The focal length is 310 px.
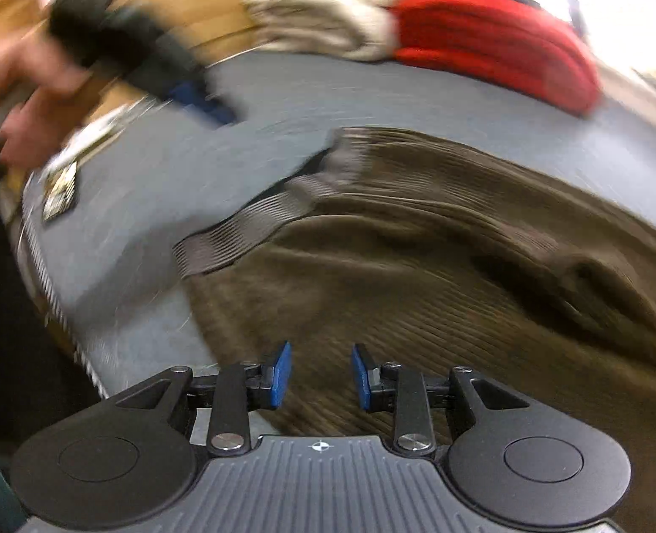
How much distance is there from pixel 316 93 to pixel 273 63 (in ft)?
1.50

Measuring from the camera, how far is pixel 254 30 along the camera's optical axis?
0.95 m

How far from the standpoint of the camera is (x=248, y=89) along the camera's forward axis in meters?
0.78

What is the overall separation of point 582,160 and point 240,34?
3.817ft

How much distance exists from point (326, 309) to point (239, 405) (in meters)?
0.19

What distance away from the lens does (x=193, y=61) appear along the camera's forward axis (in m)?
0.17

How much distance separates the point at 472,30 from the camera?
0.57 m

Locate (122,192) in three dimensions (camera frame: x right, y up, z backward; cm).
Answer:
(-38.7, 14.4, -49.7)

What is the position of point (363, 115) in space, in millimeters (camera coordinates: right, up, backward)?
(71, 305, -586)

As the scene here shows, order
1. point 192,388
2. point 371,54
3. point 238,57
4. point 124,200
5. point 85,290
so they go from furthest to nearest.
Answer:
point 238,57, point 371,54, point 124,200, point 85,290, point 192,388

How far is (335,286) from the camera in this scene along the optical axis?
0.889 feet

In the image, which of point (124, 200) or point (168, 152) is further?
point (168, 152)

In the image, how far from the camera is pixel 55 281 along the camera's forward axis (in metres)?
0.35

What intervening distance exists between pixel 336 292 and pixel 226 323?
101 millimetres

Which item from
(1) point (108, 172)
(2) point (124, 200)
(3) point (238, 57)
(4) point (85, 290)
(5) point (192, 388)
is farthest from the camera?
(3) point (238, 57)

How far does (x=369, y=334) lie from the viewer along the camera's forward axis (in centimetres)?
24.3

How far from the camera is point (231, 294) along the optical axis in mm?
285

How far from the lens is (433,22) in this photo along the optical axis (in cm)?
61.3

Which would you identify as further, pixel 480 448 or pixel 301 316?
pixel 301 316

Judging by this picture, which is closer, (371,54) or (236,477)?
(236,477)

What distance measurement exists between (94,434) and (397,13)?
1002 mm

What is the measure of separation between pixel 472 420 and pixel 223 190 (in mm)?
454

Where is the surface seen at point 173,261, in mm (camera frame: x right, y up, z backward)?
(-187, 7, -351)
